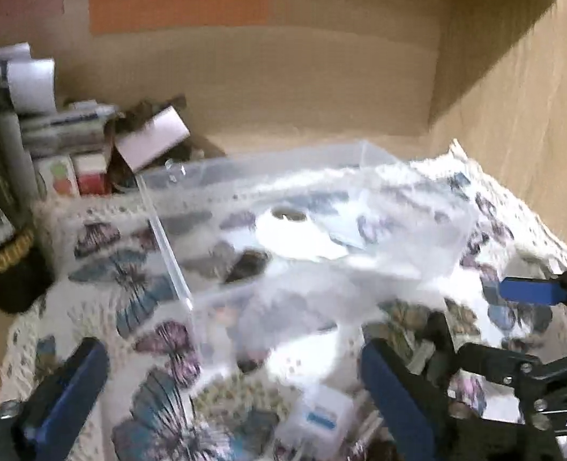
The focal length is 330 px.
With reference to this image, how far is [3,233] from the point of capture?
17.6 centimetres

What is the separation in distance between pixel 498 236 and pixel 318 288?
0.324 meters

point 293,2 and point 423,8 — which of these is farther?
point 423,8

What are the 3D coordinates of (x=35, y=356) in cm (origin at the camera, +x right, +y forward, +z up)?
(-17.4, 17.2, -8.9)

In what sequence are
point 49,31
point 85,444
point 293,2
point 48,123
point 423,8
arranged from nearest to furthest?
point 85,444 → point 48,123 → point 49,31 → point 293,2 → point 423,8

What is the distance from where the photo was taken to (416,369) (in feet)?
0.651

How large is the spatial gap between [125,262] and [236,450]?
18.0 cm

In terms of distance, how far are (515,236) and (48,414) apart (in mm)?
510

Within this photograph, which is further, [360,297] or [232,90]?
[232,90]

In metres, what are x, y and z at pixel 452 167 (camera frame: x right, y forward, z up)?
(0.279, 0.484, 0.104)

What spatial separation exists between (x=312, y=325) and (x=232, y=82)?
304 millimetres

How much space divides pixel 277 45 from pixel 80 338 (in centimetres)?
38.6

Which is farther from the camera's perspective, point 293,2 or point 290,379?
point 293,2

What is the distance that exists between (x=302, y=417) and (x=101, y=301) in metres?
0.175

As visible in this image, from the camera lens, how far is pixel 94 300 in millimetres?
222

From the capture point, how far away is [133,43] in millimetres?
298

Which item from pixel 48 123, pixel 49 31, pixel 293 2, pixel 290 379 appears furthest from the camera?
pixel 293 2

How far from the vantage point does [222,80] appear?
0.369 metres

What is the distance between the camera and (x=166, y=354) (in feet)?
0.647

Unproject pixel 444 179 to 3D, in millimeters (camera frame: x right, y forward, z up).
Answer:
(254, 471, 82)

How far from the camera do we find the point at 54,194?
246 mm

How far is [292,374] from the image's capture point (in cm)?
19.8

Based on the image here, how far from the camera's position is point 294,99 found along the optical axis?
0.423m
